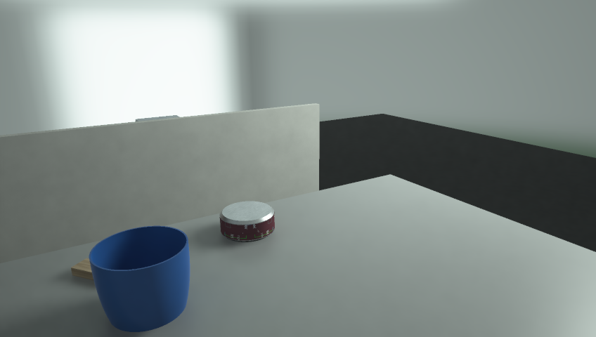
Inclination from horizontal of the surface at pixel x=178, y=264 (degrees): 89 deg
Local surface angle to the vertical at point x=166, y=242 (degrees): 2 deg
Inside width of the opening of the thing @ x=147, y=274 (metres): 0.096 meters
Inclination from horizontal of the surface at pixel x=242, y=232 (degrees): 90 deg
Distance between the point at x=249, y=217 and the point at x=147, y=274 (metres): 0.224 meters
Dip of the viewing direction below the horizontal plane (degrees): 18 deg
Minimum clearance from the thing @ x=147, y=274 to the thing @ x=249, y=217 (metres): 0.122 meters
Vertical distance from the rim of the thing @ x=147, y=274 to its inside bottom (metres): 0.075 meters
